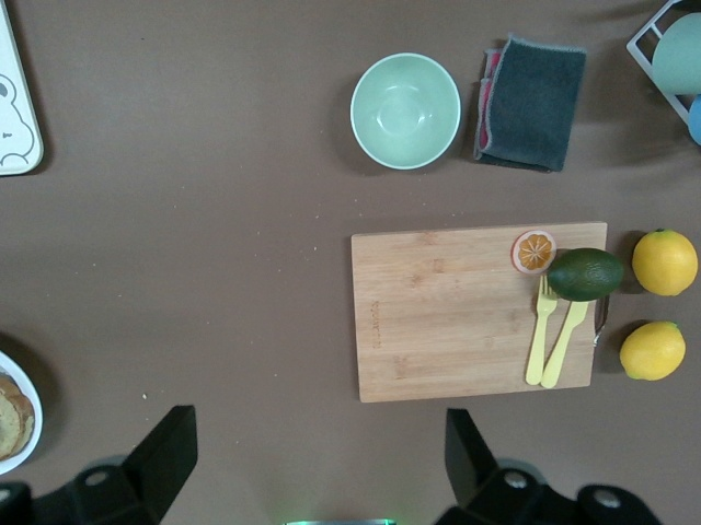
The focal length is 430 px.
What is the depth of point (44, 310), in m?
0.56
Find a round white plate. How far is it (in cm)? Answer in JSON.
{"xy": [8, 366], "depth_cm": 54.6}
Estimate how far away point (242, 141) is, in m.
0.51
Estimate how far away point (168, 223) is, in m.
0.54
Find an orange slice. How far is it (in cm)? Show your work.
Position in the image: (533, 248)
Edge pixels: (533, 230), (533, 273)
Size in the image = 273 - 230 = 43 px
True size ≈ 5.7 cm
Depth = focal length * true size / size in the image = 430 * 5.7 / 43 = 57.0 cm
